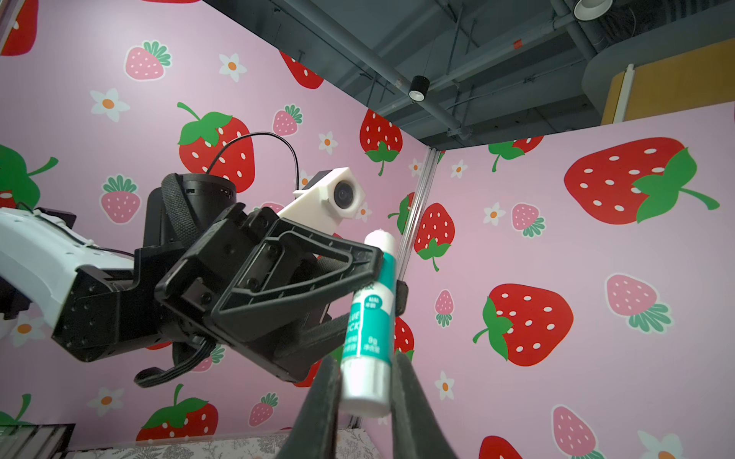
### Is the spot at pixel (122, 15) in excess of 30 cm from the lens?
yes

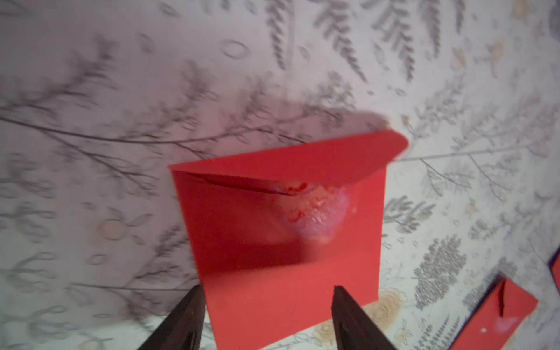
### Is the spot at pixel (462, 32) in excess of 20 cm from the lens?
no

